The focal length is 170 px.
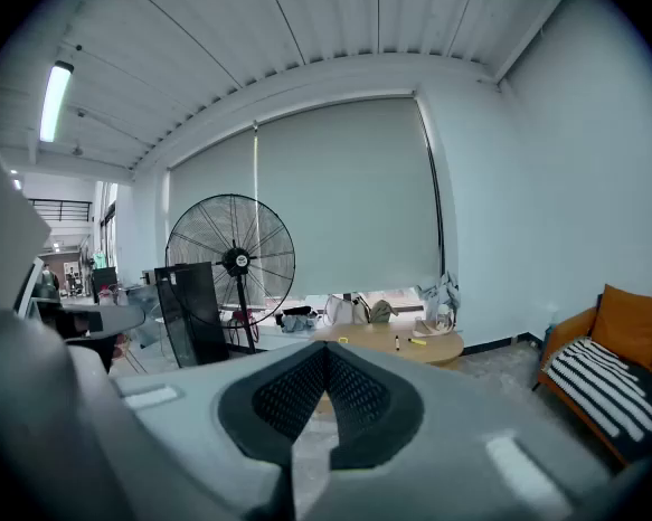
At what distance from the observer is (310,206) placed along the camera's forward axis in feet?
5.048

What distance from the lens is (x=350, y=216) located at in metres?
1.489

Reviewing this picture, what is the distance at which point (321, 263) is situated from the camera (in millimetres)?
1572

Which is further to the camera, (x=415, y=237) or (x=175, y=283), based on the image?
(x=415, y=237)

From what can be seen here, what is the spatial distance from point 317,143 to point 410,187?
99.0cm

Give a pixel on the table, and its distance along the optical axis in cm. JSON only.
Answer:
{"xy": [390, 340], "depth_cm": 97.7}

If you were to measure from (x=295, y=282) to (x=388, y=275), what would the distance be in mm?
883

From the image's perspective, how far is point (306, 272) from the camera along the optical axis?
160.1 centimetres

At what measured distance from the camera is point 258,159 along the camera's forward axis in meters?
1.575

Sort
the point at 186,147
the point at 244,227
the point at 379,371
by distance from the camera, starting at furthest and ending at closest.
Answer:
the point at 186,147 > the point at 244,227 > the point at 379,371

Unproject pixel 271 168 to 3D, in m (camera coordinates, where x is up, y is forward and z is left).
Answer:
(0.944, 1.563, 0.563)

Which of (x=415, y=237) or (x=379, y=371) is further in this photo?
(x=415, y=237)

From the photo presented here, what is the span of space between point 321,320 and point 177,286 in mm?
1266

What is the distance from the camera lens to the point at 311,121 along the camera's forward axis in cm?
143.4

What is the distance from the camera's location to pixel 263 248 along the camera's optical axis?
1.059 meters

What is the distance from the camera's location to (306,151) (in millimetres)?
1484

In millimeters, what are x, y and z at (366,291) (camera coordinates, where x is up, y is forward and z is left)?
(-288, 1536, -374)

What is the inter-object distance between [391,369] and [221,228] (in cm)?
112.5
